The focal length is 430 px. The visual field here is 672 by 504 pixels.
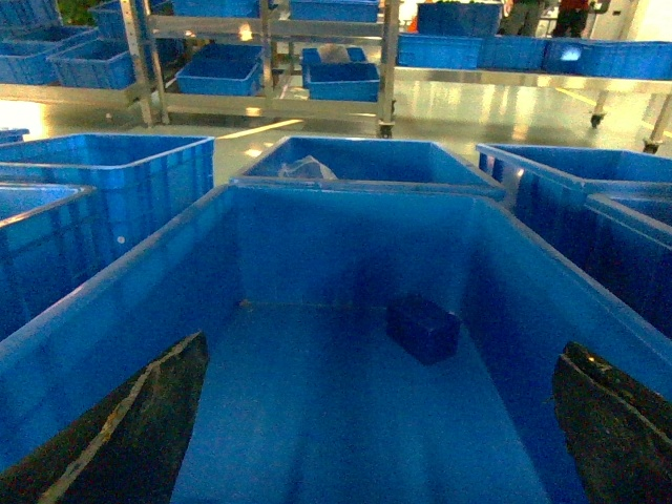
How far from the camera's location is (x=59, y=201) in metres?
0.426

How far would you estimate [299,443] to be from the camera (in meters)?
0.360

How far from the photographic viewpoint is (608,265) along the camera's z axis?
483 mm

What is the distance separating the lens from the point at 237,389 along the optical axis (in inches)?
16.20

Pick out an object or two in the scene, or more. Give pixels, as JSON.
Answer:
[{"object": "large blue bin", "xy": [347, 247]}]

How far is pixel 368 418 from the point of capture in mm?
385

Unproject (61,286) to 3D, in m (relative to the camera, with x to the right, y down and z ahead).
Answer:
(-0.292, 0.027, 0.431)

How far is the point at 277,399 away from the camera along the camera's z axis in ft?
1.320

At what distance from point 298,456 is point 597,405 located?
1.018ft

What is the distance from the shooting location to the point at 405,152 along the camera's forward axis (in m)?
0.950

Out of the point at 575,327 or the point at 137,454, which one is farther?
the point at 575,327

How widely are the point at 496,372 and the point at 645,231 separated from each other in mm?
202

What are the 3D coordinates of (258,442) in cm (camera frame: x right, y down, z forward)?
(-7.4, 15.4, 35.6)

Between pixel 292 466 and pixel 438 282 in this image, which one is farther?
pixel 438 282

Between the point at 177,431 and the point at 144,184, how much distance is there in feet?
2.083

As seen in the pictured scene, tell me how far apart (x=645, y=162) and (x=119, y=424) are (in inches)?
42.59

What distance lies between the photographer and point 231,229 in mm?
502

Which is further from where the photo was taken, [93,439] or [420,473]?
[420,473]
